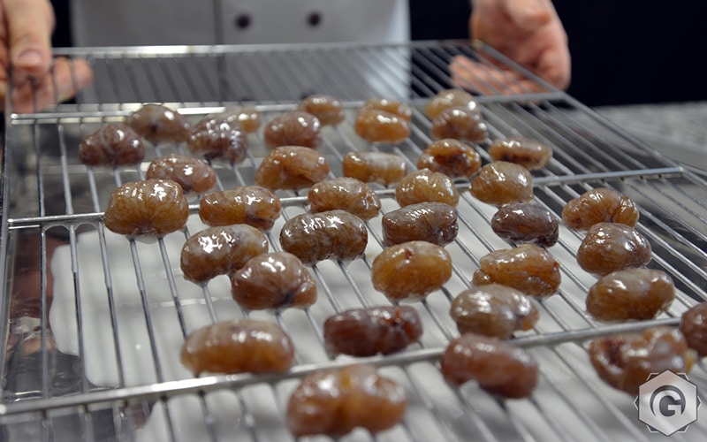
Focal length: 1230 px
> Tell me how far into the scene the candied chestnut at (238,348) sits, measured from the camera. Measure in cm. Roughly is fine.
38 centimetres
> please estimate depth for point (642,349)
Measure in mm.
387 millimetres
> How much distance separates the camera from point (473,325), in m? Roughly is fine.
0.41 metres
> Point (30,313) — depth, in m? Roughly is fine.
0.43 metres
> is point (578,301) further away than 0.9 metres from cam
nope
